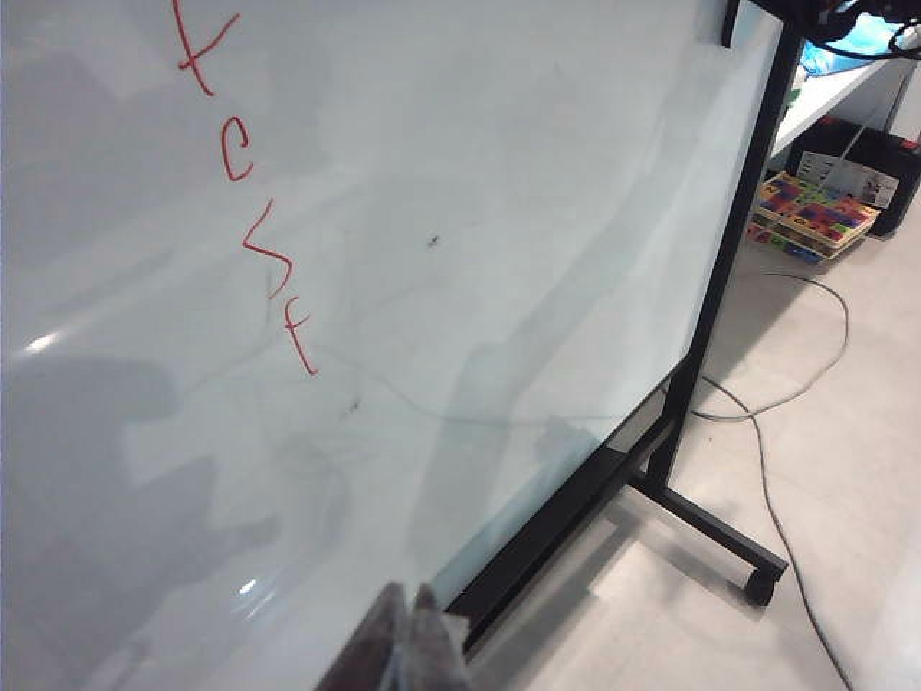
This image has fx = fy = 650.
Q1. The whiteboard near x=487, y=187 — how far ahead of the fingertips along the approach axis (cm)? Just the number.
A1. 35.7

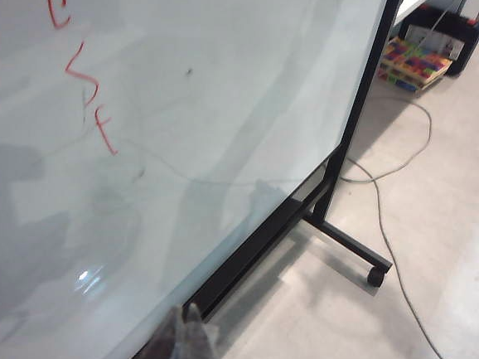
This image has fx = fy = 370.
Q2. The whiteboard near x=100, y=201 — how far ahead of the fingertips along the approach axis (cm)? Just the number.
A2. 24.1

